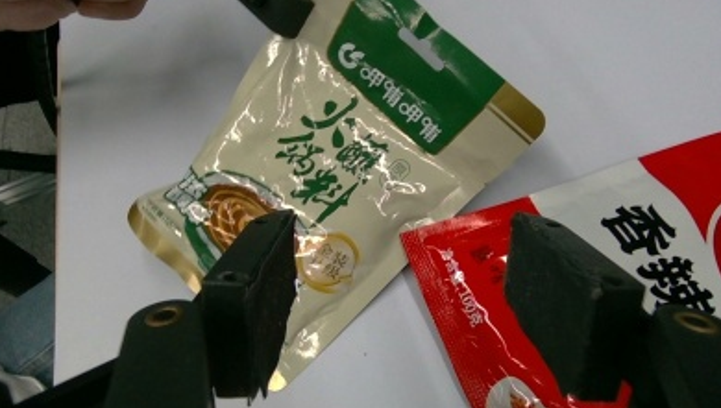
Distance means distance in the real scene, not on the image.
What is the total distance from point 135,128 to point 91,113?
0.05m

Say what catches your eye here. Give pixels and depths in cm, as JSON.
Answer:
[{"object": "red pouch", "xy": [653, 218], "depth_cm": 17.9}]

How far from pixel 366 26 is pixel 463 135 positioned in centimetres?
6.6

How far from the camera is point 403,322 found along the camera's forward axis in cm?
18.8

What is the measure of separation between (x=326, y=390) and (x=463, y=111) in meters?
0.14

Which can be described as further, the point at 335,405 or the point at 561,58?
the point at 561,58

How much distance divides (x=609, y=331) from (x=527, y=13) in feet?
0.83

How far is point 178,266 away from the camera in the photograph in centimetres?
21.0

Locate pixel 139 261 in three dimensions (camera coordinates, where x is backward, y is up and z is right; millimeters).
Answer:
(-232, -33, -128)

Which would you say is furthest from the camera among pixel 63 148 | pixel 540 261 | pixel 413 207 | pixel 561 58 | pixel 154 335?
pixel 63 148

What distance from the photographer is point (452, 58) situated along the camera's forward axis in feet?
0.57

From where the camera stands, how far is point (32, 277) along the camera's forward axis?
0.51 metres

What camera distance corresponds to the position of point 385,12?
0.17 m

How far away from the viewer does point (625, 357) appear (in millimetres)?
69

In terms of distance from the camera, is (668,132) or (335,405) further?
(668,132)

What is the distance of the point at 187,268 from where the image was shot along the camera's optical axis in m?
0.21

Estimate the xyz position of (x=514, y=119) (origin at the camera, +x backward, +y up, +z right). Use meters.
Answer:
(-0.176, 0.037, 0.068)

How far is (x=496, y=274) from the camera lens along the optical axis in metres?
0.17
